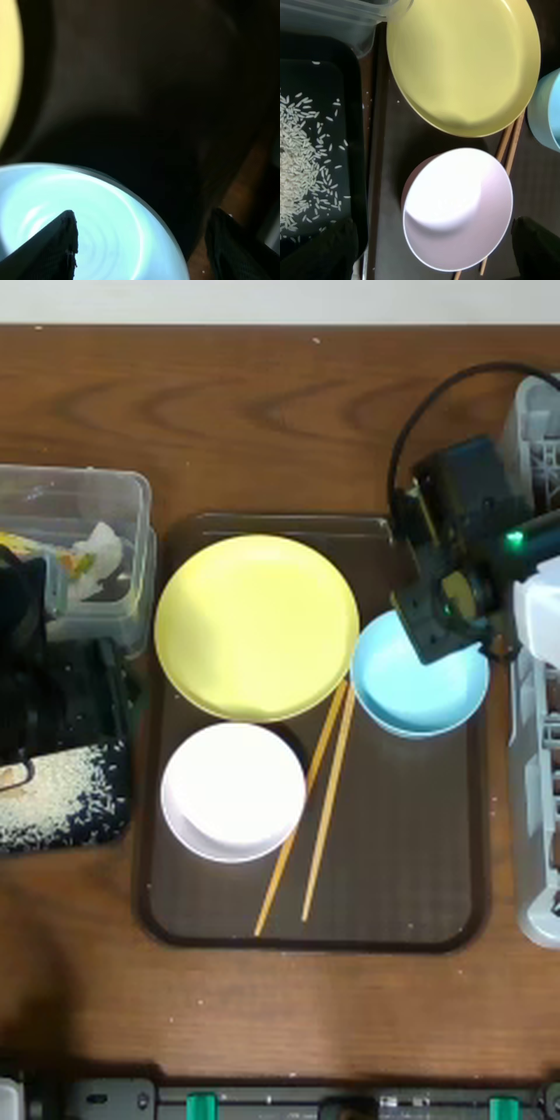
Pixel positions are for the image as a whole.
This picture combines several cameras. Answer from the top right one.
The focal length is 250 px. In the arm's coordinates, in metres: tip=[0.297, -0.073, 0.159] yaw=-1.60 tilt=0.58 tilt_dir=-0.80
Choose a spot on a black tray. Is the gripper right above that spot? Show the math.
Black tray: pixel (341, 74)
Spot straight below the gripper: (364, 169)
Gap right in the picture ~ -0.019 m
Gap up in the picture ~ 0.086 m
Picture right, in the arm's axes = (cos(yaw), sin(yaw)) = (cos(-1.60), sin(-1.60)) = (-0.029, -1.000)
Picture up, in the arm's axes = (-sin(yaw), cos(yaw)) = (1.000, -0.029)
Move = gap right * picture right + gap up * picture up = -0.019 * (-0.029, -1.000) + 0.086 * (1.000, -0.029) = (0.087, 0.017) m
New position = tip + move = (0.297, -0.073) + (0.087, 0.017) = (0.384, -0.056) m
Length of the move = sqrt(0.087**2 + 0.017**2) = 0.089 m
Lined up (within 0.02 m)? 0.089 >= 0.02, so no
